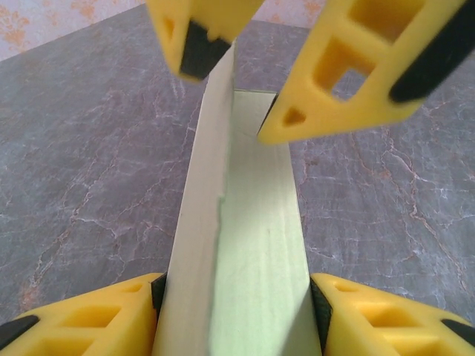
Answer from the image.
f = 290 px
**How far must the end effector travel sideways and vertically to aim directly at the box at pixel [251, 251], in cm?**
Right: 0.4 cm, up: 1.7 cm

